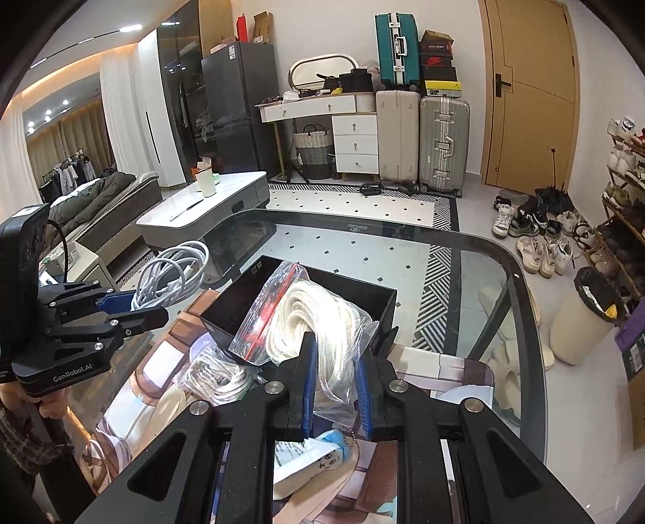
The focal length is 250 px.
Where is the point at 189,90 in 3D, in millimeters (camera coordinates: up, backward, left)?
(2001, -1681, 1537)

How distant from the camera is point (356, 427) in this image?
207 millimetres

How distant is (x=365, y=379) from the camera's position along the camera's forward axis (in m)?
0.084

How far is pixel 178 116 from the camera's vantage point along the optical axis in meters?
1.925

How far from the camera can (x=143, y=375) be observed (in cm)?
25.1

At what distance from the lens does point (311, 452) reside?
0.478 feet

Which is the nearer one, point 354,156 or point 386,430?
point 386,430

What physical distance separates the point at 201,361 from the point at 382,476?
24.0 cm

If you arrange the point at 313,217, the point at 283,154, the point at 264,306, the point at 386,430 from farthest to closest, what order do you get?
1. the point at 283,154
2. the point at 313,217
3. the point at 264,306
4. the point at 386,430

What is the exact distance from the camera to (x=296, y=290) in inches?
5.39

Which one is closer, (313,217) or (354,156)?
(313,217)

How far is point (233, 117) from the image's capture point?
1738 millimetres

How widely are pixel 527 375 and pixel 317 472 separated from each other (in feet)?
0.868

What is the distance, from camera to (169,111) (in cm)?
189.7

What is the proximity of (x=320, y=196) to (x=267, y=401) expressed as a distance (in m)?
1.769

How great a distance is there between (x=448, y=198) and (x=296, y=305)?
1779mm

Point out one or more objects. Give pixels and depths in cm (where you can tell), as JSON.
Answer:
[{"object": "black box", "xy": [242, 298], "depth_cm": 28.6}, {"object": "cable", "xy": [173, 270]}]

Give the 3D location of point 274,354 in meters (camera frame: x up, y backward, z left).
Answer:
(-0.039, -0.123, 0.032)
